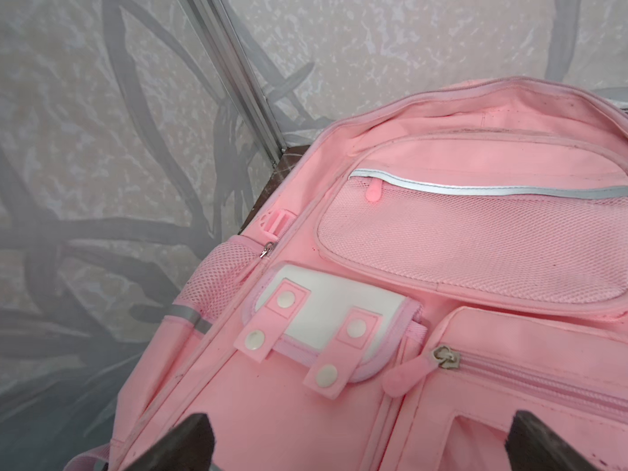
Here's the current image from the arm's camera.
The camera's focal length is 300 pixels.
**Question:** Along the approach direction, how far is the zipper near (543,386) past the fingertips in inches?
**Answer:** 1.4 inches

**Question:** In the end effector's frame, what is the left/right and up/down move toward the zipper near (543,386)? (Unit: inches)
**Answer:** right: 3.4 inches / down: 1.0 inches

